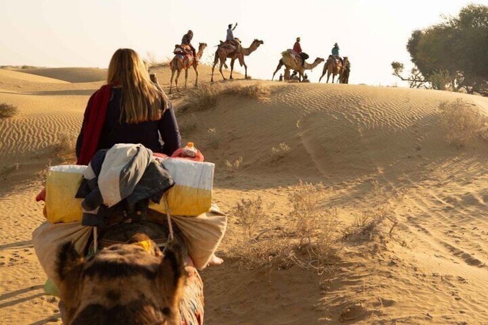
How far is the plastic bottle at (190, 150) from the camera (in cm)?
336.3
